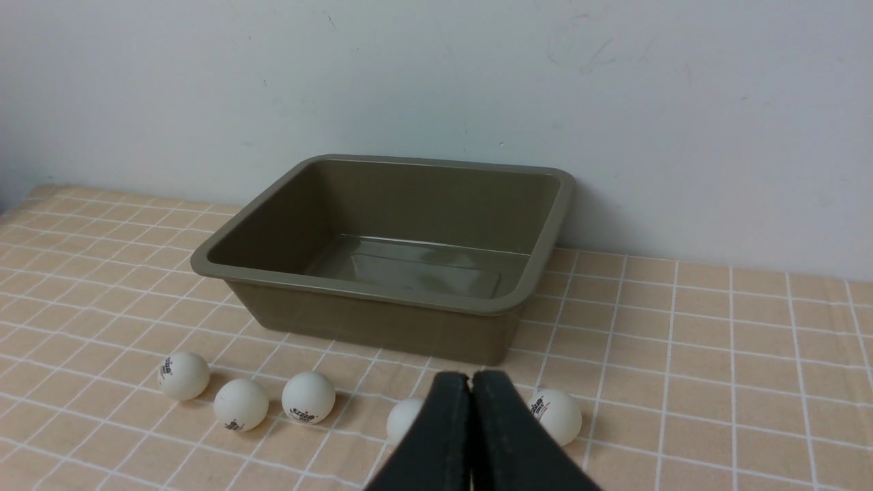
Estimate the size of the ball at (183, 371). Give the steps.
True size ≈ 3.9 cm
Opposite edges: (183, 352), (183, 400)
Apparent size = 400 − 352 = 48 px
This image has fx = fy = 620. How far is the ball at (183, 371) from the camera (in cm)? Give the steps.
Distance = focal length × true size / apparent size = 620 × 3.9 / 48 = 50.4 cm
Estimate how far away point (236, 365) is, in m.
0.561
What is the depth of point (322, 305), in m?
0.525
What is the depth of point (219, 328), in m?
0.609
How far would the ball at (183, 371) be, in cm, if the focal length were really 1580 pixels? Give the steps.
Distance = focal length × true size / apparent size = 1580 × 3.9 / 48 = 128.4 cm
